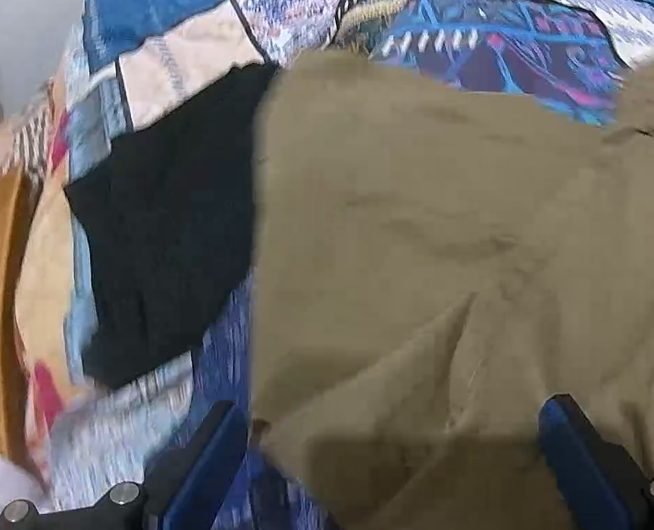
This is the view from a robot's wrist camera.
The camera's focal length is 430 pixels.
The spot at [404, 144] — depth? Measure in centimetres. Answer in JSON. -> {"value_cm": 15.2}
The spot at [284, 87] — depth? Measure in centimetres. Answer in JSON. -> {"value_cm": 18.8}
The spot at [183, 121] — depth? Measure in centimetres. Answer in JSON. -> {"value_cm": 39.1}
The spot at [73, 393] — depth? Measure in centimetres. Answer in JSON. -> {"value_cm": 26.2}
The spot at [213, 148] — depth? Measure in centimetres. Answer in JSON. -> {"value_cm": 35.4}
The spot at [502, 215] — depth? Measure in centimetres. Answer in JSON. -> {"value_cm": 13.0}
